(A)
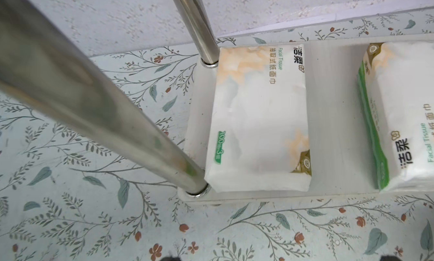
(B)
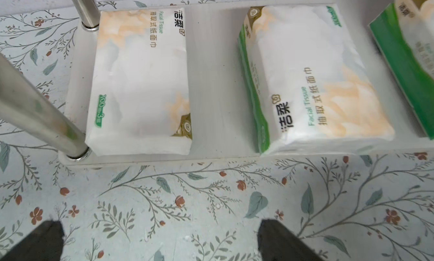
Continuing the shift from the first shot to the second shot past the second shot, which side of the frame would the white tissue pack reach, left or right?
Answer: left
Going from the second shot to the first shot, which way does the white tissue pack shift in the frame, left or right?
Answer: right
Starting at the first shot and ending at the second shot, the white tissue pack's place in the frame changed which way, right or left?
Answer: left
